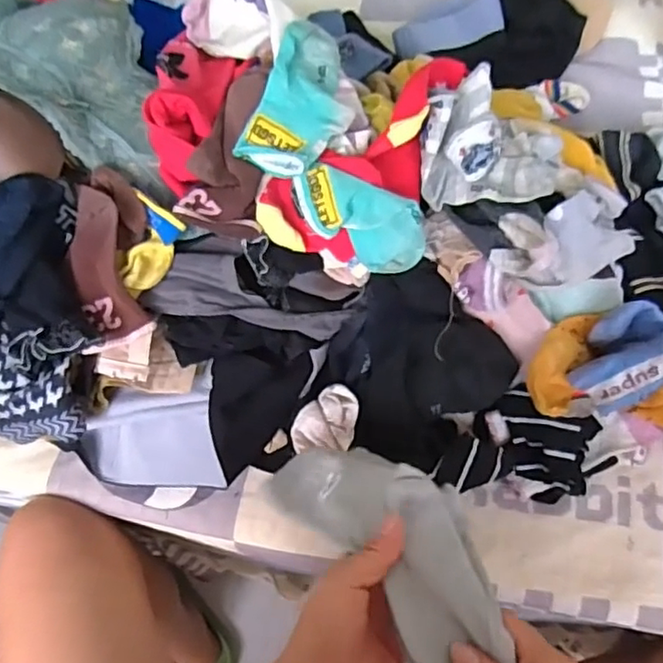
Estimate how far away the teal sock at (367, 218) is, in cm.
49.1
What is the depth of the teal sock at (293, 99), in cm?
50.3
